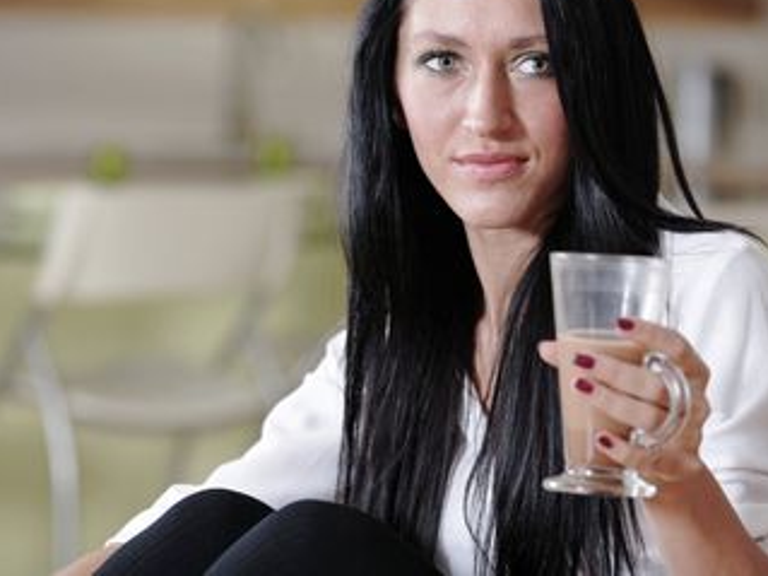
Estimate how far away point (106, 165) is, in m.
6.56
